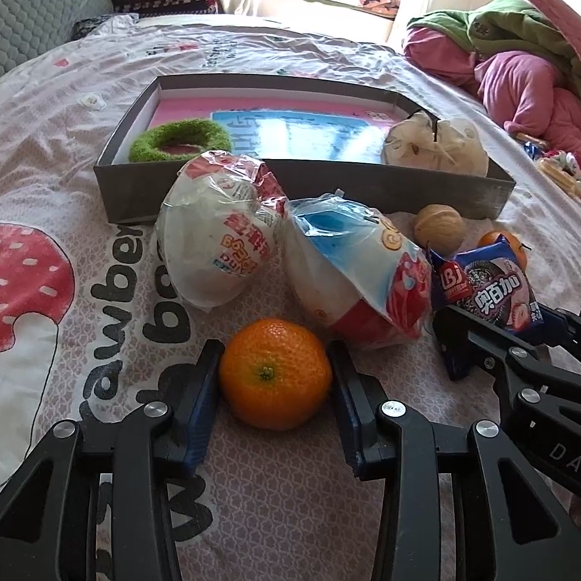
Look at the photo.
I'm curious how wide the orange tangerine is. about 3.8 centimetres
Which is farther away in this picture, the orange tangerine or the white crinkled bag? the white crinkled bag
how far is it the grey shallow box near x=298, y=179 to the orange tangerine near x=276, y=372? about 11.0 centimetres
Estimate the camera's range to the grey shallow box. about 16.9 centimetres
